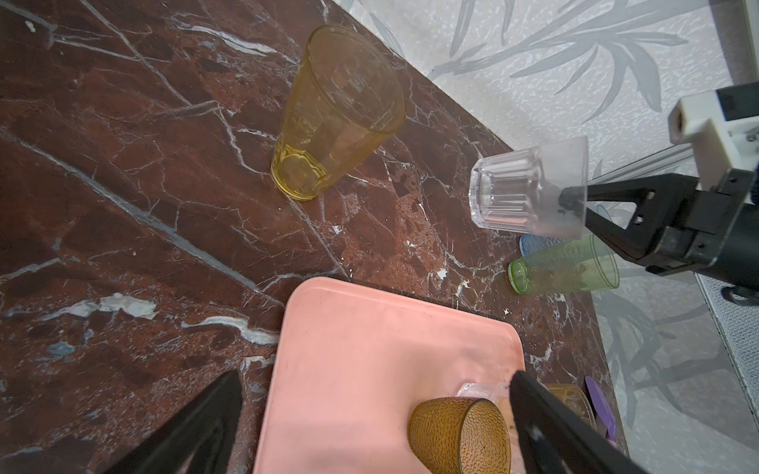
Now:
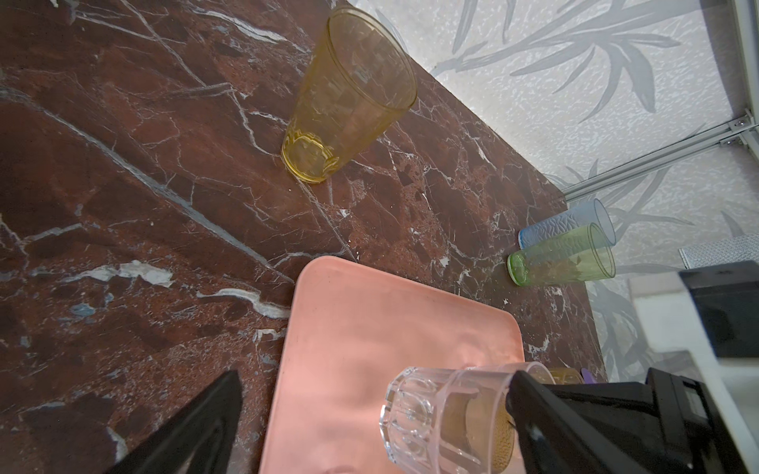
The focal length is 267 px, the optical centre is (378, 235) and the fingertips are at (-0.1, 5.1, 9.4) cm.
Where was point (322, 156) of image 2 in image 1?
[313, 173]
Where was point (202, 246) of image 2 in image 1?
[188, 274]
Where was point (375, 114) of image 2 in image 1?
[360, 135]
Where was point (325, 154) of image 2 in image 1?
[315, 171]
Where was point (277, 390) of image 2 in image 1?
[265, 419]
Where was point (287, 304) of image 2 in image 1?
[276, 329]
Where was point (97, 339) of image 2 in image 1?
[76, 378]
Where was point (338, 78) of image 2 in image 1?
[319, 102]
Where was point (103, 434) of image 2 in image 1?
out of view
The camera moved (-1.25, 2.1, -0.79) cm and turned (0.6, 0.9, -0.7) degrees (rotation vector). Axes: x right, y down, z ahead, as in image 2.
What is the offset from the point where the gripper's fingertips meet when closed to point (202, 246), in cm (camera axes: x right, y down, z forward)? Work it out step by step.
In image 1: (188, 274)
Lens distortion: small, but non-square pixels can throw off triangulation
Depth by eye ≈ 22.2 cm
Right of the camera = (x − centre x) × depth ÷ focal length = (202 − 378) × 22.2 ÷ 267 = -14.6 cm
Down from the camera = (y − centre y) × depth ÷ focal length = (246 − 235) × 22.2 ÷ 267 = 0.9 cm
Offset = (right, down, depth) − fingertips = (-14.6, 0.9, 22.2) − (-0.1, 5.1, 9.4) = (-14.5, -4.2, 12.8) cm
If I closed now, would that point be between the fingertips? no
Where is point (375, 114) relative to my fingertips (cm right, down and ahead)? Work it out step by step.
In image 1: (360, 135)
Lens distortion: small
Without the rotation = (360, 135) rotated by (-0.6, -0.9, 0.7) degrees = (357, 138)
Disparity in y = 138 − 114 = 24 px
Pixels from centre = 138 − 235 = -97 px
Depth = (focal length × move down − pixels from centre × move ahead) ÷ disparity = (267 × 2.1 − (-97) × (-0.79)) ÷ 24 = (560.7 − 76.63) ÷ 24 = 484.07 ÷ 24 = 20.2 cm
Right of the camera ≈ -0.2 cm
Down from the camera ≈ -8.6 cm
Offset = (right, down, depth) − fingertips = (-0.2, -8.6, 20.2) − (-0.1, 5.1, 9.4) = (-0.1, -13.7, 10.8) cm
If I closed now, would that point be between the fingertips? no
